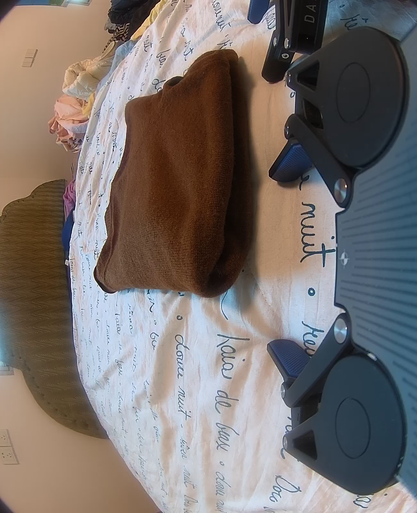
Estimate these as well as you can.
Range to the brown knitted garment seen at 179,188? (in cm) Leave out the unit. 16.2
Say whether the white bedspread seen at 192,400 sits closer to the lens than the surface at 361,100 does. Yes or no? No
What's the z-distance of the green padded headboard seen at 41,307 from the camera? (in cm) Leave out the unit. 99.4
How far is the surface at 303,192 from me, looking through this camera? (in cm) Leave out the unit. 12.3
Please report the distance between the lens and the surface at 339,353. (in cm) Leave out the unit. 6.0
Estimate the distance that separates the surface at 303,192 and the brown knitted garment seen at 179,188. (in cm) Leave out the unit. 8.5
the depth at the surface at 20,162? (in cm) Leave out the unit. 150.5
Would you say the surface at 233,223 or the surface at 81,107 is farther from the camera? surface at 81,107
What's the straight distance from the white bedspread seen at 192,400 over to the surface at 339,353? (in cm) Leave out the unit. 17.9
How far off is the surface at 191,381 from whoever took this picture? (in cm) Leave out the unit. 19.8
